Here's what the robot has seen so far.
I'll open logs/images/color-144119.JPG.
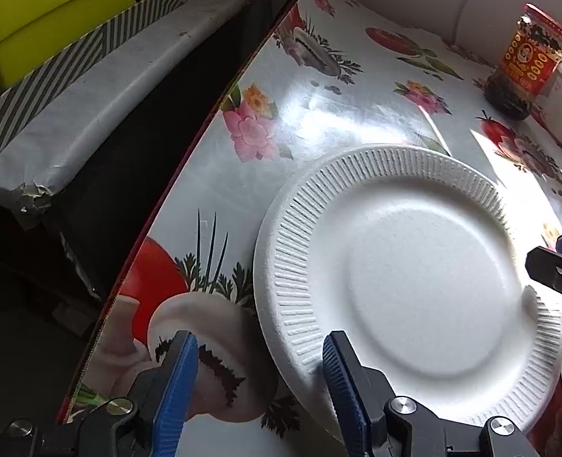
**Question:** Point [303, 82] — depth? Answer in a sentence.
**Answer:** The estimated depth of point [303, 82] from the camera is 9.6 inches.

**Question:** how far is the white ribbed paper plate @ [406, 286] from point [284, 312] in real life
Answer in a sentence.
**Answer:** distance from point [284, 312] to the white ribbed paper plate @ [406, 286] is roughly 2.6 inches

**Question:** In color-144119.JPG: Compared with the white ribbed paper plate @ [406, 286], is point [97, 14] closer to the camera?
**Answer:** No.

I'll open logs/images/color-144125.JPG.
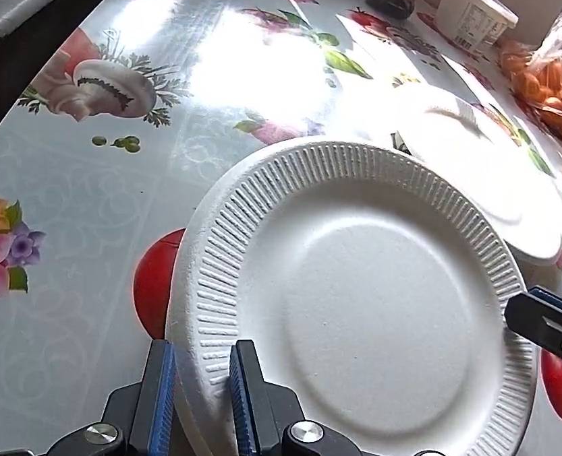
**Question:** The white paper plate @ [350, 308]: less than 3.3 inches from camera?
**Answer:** No.

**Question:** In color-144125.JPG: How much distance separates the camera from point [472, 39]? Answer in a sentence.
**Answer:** The depth of point [472, 39] is 19.4 inches.

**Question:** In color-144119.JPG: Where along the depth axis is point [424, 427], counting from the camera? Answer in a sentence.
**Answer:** The range from the camera to point [424, 427] is 2.6 inches.

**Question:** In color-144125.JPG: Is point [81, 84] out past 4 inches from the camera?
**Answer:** Yes.

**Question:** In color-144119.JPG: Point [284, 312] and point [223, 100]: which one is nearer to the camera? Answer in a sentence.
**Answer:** Between point [284, 312] and point [223, 100], the one that comes first in depth is point [284, 312].

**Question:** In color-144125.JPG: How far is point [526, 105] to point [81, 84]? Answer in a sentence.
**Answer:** The vector from point [526, 105] to point [81, 84] has a length of 21.4 inches.

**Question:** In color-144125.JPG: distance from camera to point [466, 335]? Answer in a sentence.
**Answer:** The distance between the camera and point [466, 335] comes out to 7.1 inches.

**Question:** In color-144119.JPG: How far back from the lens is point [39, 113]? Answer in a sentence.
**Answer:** Measured from the camera, point [39, 113] is 7.6 inches away.

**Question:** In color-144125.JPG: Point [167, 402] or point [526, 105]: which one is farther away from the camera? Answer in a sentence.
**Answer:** Between point [526, 105] and point [167, 402], the one that lies farther from the camera is point [526, 105].

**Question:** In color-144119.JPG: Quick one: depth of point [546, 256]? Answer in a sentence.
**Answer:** Seen from the camera, point [546, 256] lies at a depth of 5.7 inches.

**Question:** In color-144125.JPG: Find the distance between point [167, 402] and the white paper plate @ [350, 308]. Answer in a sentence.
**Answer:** The Euclidean distance from point [167, 402] to the white paper plate @ [350, 308] measures 3.7 inches.

